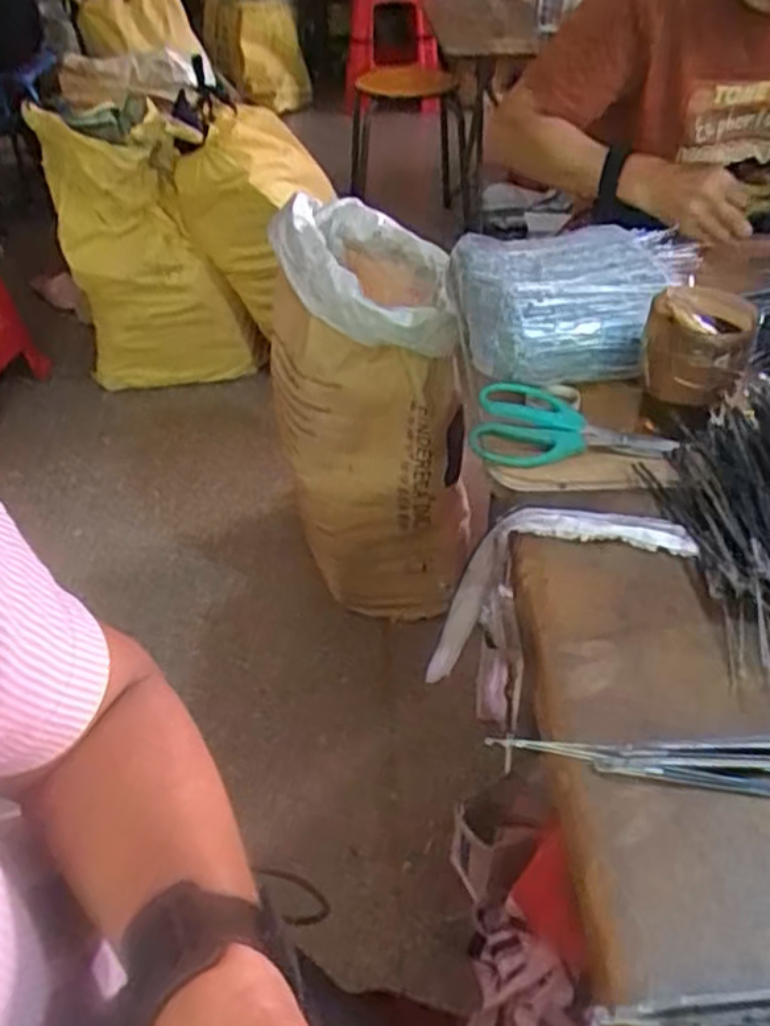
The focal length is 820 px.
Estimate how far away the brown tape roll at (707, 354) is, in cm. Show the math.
Endpoints: (698, 286), (698, 408)
Actual size ≈ 10.1 cm
Size in pixels = 408 - 286 = 122 px
Distance from the camera = focal length * actual size / size in pixels = 820 * 10.1 / 122 = 67.9 cm
